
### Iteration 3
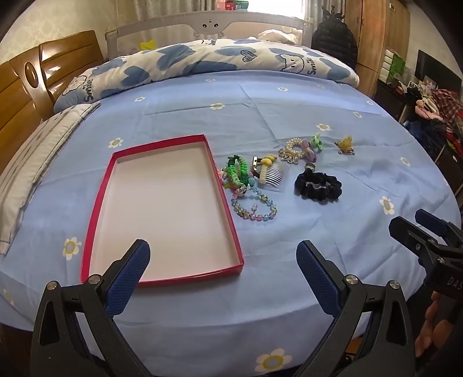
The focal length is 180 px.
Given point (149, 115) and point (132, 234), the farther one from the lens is point (149, 115).

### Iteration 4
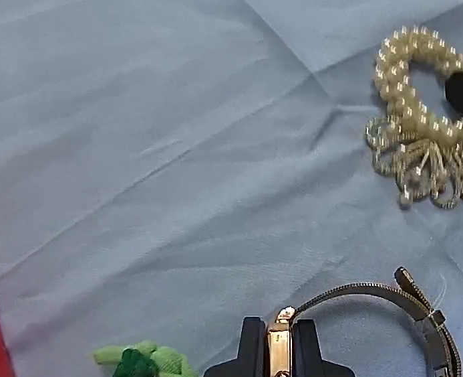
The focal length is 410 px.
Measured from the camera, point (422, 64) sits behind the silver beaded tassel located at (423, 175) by 1.0 inches.
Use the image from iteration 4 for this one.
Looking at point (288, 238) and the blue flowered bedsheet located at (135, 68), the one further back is the blue flowered bedsheet located at (135, 68).
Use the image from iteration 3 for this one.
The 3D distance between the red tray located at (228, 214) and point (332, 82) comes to 44.7 inches.
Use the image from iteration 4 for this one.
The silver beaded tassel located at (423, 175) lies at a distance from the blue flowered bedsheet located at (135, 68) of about 5.2 inches.
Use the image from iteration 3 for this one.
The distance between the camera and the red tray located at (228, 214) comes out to 9.7 inches.
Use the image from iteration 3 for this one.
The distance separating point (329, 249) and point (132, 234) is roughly 11.4 inches.
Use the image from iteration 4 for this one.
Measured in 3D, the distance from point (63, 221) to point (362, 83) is 5.3 inches.
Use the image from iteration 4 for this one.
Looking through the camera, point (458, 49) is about 6.8 inches away.
